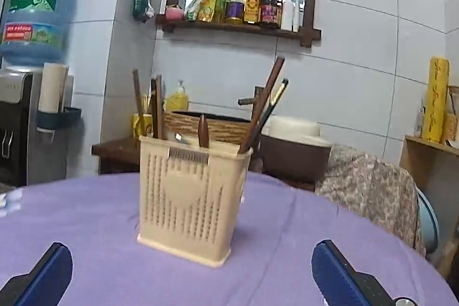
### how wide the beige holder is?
13.3 cm

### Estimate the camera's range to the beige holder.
37.3 cm

